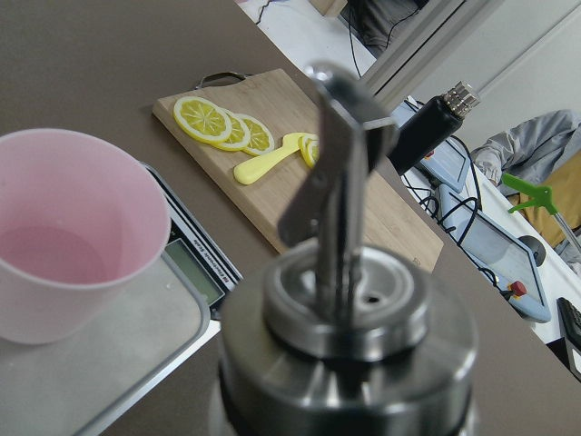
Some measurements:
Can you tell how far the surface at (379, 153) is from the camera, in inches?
4.4 inches.
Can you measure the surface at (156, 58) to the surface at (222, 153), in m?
0.147 meters.
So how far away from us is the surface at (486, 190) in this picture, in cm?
116.6 centimeters.
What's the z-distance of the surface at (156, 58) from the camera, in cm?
45.3 centimeters.
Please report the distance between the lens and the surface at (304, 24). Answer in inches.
41.7 inches.
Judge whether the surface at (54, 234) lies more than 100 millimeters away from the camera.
Yes.
